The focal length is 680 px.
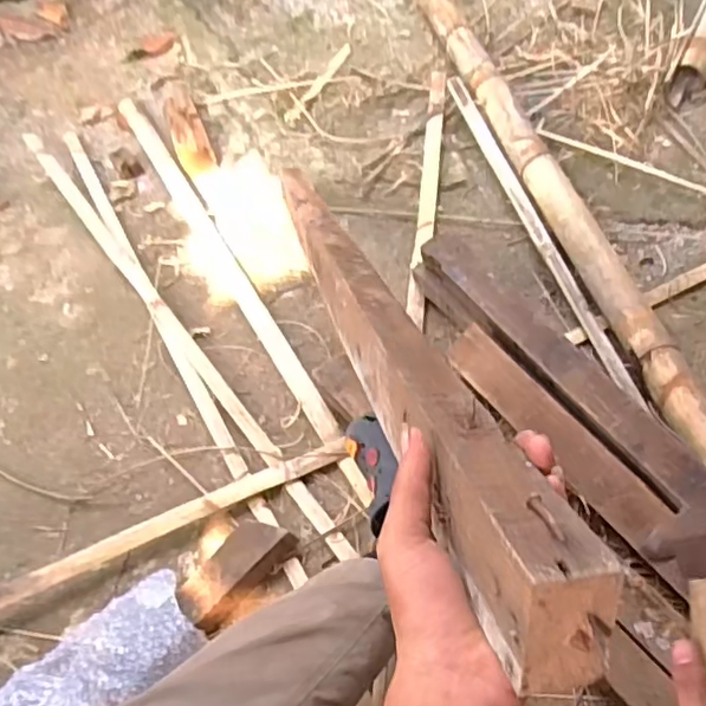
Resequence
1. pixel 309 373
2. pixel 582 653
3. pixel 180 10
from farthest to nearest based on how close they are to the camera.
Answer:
pixel 180 10, pixel 309 373, pixel 582 653

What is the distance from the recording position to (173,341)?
3.849 feet

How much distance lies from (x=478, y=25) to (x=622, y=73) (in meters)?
0.36

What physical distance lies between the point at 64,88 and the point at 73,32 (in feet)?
0.61

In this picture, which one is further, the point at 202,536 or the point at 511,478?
the point at 202,536

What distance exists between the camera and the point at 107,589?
93.1 cm

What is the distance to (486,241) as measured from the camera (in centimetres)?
117.7

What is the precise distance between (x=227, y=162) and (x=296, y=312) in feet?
1.36

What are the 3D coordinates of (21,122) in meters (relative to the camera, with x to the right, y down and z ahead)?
(-0.615, -0.415, 1.642)

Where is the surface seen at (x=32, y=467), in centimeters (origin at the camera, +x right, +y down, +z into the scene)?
(-44.7, 18.2, 108.8)

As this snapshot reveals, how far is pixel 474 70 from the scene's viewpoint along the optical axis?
1.35 metres

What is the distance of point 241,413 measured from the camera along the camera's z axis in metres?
1.05

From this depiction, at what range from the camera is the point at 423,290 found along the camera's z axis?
3.603 feet

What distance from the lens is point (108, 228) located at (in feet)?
4.48

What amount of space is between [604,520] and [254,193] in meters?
0.88

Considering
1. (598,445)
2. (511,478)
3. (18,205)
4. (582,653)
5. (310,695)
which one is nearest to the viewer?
(582,653)

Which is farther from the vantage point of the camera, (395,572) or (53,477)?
(53,477)

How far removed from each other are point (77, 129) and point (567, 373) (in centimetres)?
114.2

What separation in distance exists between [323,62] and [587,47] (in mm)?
524

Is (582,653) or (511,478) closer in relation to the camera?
(582,653)

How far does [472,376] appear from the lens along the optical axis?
0.92 metres

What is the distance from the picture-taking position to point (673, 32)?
1.35 meters

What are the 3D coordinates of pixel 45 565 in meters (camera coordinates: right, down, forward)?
(-0.393, 0.291, 0.958)
